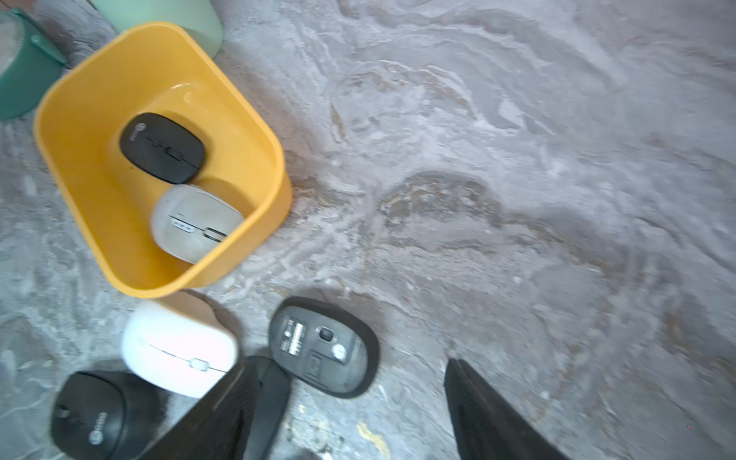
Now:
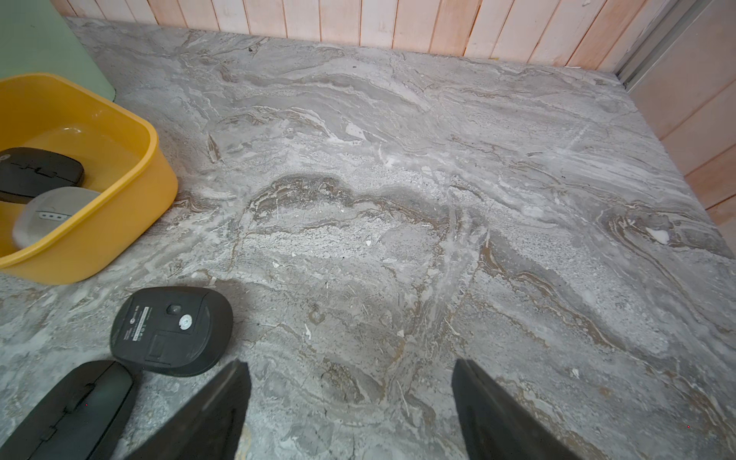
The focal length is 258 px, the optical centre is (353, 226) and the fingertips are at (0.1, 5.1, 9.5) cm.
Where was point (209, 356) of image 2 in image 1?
[361, 387]
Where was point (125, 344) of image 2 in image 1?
[282, 354]
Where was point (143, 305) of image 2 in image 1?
[296, 321]
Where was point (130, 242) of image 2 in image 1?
[267, 235]
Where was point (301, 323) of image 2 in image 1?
[436, 358]
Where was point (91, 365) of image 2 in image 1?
[254, 360]
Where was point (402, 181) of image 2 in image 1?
[569, 201]
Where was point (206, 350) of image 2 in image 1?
[361, 384]
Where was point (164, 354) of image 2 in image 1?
[321, 377]
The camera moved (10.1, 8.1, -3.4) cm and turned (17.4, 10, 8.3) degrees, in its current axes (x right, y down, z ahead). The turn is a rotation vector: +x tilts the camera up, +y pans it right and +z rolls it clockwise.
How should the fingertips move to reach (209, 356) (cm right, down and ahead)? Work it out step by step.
Match in image 1: (361, 387)
Lens distortion: small
With the camera's turn undone = (361, 387) rotated by (-17.4, -10, -8.3) degrees = (348, 526)
Parallax in y = 526 - 356 = 170 px
Pixels from centre = 526 - 226 = 300 px
Depth = (focal length * move down - pixels from centre * move ahead) / parallax = (258 * 8.1 - 300 * (-3.4)) / 170 = (2089.8 - (-1020)) / 170 = 3109.8 / 170 = 18.3 cm
Right of the camera ~ -10.2 cm
Down from the camera ~ 8.6 cm
From the fingertips = (right, down, depth) - fingertips = (-10.2, 8.6, 18.3) - (0.1, 5.1, 9.5) = (-10.3, 3.5, 8.8) cm
Between the fingers? no
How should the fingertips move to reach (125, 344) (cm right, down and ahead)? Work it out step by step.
Match in image 1: (282, 354)
Lens distortion: small
With the camera's turn undone = (282, 354) rotated by (-17.4, -10, -8.3) degrees = (238, 506)
Parallax in y = 506 - 344 = 162 px
Pixels from centre = 506 - 226 = 280 px
Depth = (focal length * move down - pixels from centre * move ahead) / parallax = (258 * 8.1 - 280 * (-3.4)) / 162 = (2089.8 - (-952)) / 162 = 3041.8 / 162 = 18.8 cm
Right of the camera ~ -16.7 cm
Down from the camera ~ 8.0 cm
From the fingertips = (right, down, depth) - fingertips = (-16.7, 8.0, 18.8) - (0.1, 5.1, 9.5) = (-16.8, 2.9, 9.3) cm
Between the fingers? no
